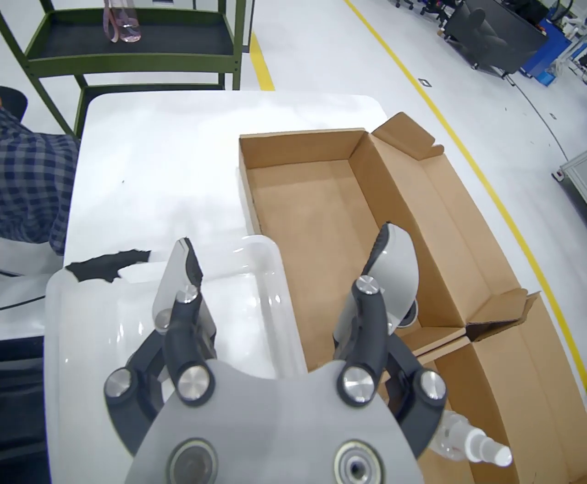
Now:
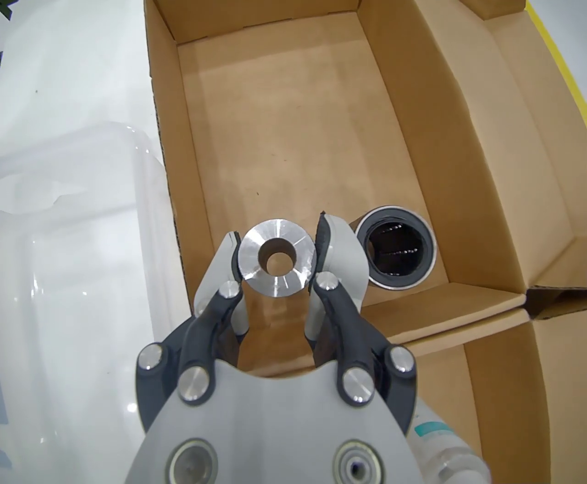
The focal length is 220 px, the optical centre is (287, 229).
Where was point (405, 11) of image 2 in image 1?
[382, 172]
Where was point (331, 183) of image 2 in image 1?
[344, 264]
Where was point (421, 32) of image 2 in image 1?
[391, 185]
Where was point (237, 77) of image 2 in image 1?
[282, 194]
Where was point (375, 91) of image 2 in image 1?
[364, 208]
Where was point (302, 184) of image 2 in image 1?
[327, 264]
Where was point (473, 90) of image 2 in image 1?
[420, 218]
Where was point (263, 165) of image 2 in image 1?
[302, 252]
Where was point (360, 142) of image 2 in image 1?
[358, 239]
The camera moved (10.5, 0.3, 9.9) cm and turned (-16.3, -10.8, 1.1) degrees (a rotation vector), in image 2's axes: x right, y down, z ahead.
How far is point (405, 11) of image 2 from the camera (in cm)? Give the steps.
In image 1: (382, 172)
Lens distortion: too large to triangulate
Estimated depth ≈ 17.0 cm
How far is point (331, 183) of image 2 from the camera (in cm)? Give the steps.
In image 1: (344, 264)
Lens distortion: small
With the camera's turn undone = (344, 264) rotated by (16.3, 10.8, -1.1) degrees = (391, 199)
Disparity in x = 391 − 331 = 60 px
Pixels from centre = 391 − 287 = 104 px
Depth = (focal length × move right − pixels from centre × move ahead) ÷ disparity = (220 × 10.5 − 104 × 9.9) ÷ 60 = (2310 − 1029.6) ÷ 60 = 1280.4 ÷ 60 = 21.3 cm
